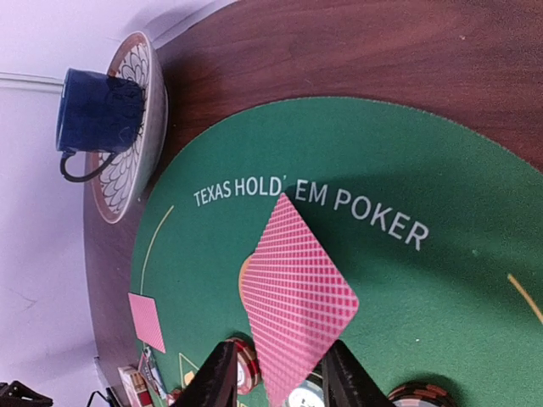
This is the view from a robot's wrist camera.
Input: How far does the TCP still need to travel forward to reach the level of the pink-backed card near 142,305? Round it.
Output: about 0.16 meters
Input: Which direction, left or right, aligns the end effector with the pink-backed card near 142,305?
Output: left
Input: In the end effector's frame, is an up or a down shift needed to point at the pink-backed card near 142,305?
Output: down
